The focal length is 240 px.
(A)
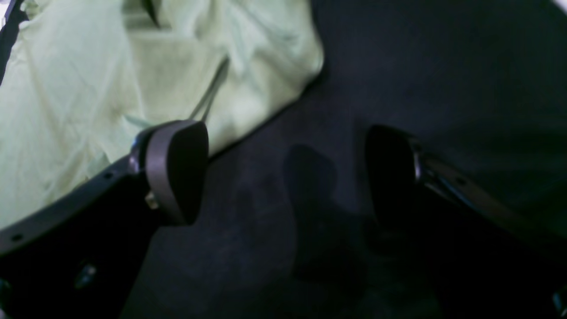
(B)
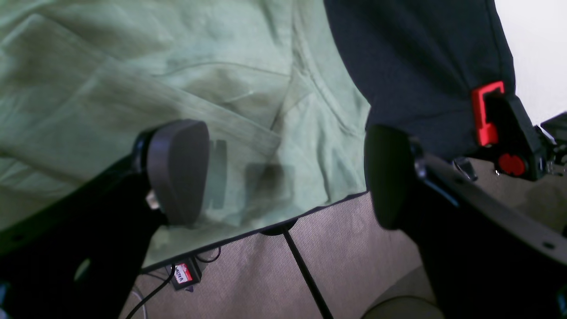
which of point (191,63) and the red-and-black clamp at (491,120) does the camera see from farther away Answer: red-and-black clamp at (491,120)
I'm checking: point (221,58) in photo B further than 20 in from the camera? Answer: no
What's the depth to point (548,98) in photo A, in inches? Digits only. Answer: 4.5
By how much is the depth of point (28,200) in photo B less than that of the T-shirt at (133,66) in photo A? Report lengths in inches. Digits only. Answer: 1.5
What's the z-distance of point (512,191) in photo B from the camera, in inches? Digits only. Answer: 50.3
